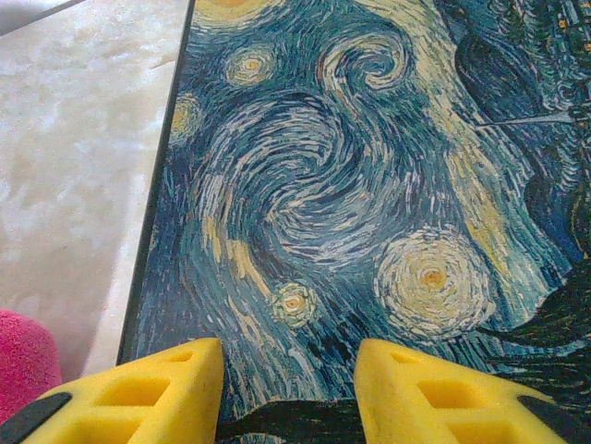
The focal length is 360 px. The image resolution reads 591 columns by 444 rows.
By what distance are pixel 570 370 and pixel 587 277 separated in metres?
0.024

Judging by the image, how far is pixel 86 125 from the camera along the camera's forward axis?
0.257 metres

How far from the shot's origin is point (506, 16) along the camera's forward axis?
12.6cm

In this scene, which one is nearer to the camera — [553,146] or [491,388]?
[491,388]

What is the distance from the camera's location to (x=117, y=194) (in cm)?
22.9

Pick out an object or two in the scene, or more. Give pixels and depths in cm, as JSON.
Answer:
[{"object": "painted box", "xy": [350, 184], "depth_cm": 11.0}]

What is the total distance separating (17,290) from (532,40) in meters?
0.278

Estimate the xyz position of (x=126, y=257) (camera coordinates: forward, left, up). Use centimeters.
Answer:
(21.1, 9.5, -1.9)

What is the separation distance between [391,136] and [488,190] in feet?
0.106

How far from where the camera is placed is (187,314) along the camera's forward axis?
0.102 m

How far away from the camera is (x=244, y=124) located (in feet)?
0.410

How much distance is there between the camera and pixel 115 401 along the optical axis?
6.9 centimetres

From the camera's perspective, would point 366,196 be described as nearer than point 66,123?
Yes

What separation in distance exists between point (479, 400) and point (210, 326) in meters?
0.066

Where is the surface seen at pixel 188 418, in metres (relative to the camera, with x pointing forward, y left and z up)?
(0.066, 0.018, -0.035)

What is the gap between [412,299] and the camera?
94 mm

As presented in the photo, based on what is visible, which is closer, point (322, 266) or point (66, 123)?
point (322, 266)

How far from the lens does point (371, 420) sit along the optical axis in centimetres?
8.4
